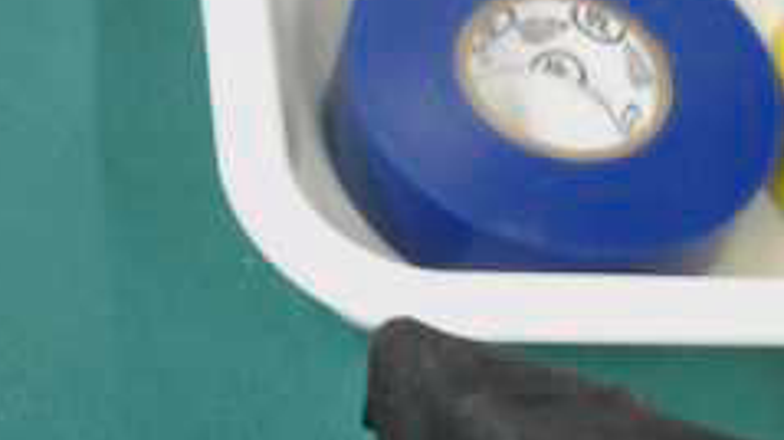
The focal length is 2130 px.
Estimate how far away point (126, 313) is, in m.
0.35
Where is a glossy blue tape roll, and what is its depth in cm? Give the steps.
Position in the image: (552, 100)
Edges: (333, 84), (782, 97)
Size in the image = √((782 - 333)² + (97 - 84)²) = 449 px
Actual size ≈ 7.7 cm
Distance = focal length · actual size / size in the image = 2130 · 7.7 / 449 = 36.5 cm
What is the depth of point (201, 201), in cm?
36.1
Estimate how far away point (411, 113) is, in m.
0.35
